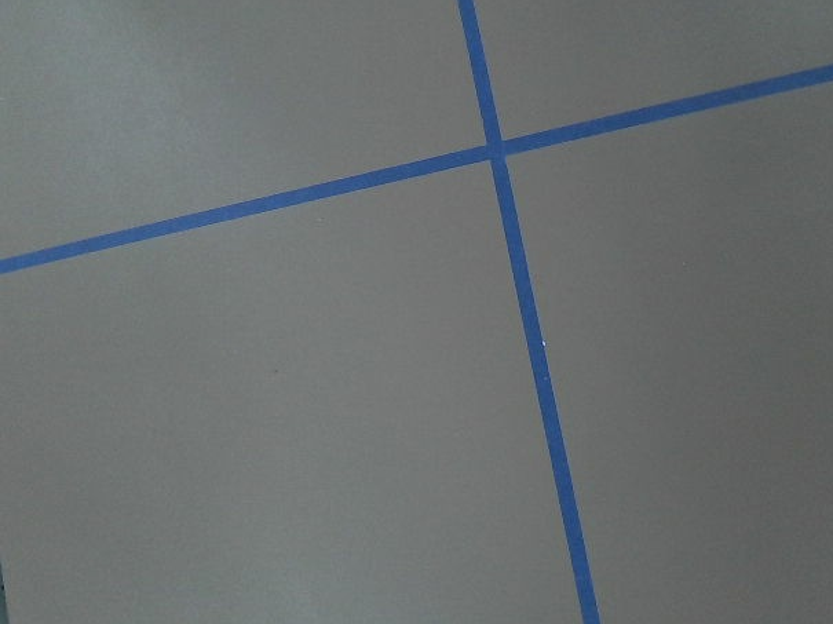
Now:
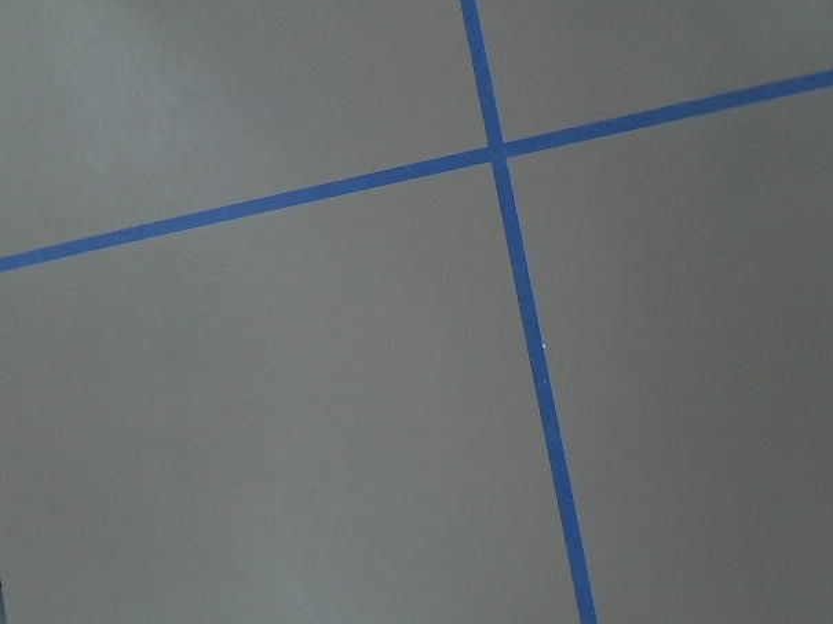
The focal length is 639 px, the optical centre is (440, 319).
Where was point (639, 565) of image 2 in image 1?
[641, 562]
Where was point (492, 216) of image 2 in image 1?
[491, 215]
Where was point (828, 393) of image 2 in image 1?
[828, 388]
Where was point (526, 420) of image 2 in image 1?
[527, 418]
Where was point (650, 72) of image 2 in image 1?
[648, 69]
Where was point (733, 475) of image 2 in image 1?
[733, 471]
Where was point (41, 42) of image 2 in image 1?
[40, 43]
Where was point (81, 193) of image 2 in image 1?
[81, 194]
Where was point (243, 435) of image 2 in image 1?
[243, 435]
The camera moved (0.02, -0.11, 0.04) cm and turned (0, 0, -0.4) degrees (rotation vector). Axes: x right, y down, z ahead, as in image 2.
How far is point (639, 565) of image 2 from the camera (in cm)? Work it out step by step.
Match in image 1: (641, 562)
Lens distortion: small
Without the rotation = (641, 562) rotated by (0, 0, 0.4) degrees = (639, 563)
Parallax in y = 563 - 565 = -2 px, too small to triangulate
Depth by eye: about 39.6 cm
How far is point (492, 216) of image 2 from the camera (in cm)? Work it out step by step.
Match in image 1: (491, 215)
Lens distortion: small
Without the rotation = (491, 215) rotated by (0, 0, 0.4) degrees = (492, 215)
Parallax in y = 215 - 216 = -1 px, too small to triangulate
Depth by eye: about 41.4 cm
